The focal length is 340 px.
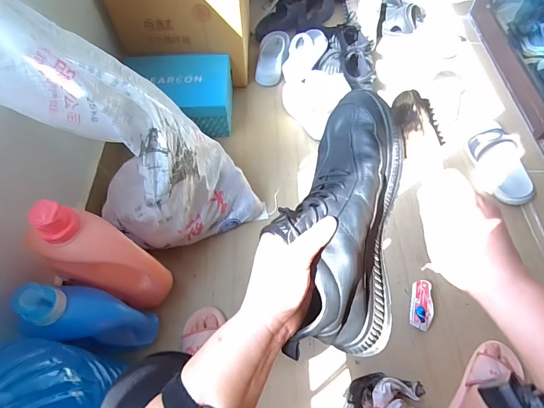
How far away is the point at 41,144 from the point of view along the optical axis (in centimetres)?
73.3

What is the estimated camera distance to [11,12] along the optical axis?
0.513 meters

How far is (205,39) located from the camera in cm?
107.8

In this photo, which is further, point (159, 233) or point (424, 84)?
point (424, 84)

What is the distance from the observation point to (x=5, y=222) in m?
0.645

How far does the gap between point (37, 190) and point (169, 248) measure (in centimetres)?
31.7

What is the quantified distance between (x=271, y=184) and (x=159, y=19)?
60.2 centimetres

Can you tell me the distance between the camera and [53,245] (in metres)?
0.551

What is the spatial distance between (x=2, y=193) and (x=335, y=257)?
2.133 feet

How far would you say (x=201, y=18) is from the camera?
101.7cm

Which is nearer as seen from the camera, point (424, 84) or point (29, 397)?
point (29, 397)

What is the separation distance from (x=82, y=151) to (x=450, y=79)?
1245mm

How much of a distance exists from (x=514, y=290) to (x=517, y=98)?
3.896ft

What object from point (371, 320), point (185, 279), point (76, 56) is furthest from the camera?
point (185, 279)

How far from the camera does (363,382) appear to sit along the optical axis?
28.72 inches

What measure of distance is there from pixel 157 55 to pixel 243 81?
0.994 feet

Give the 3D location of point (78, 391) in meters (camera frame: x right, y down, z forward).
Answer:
(-0.263, 0.255, 0.458)

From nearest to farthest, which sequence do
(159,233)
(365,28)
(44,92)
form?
(44,92)
(159,233)
(365,28)

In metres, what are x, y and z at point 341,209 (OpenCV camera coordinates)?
(0.066, 0.005, 0.321)

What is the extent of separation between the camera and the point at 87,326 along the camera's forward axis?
620mm

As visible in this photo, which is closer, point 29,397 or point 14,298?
point 29,397

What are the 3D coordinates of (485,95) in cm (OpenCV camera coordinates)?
(76.1, -38.7, 120.0)

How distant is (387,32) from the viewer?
1.408m
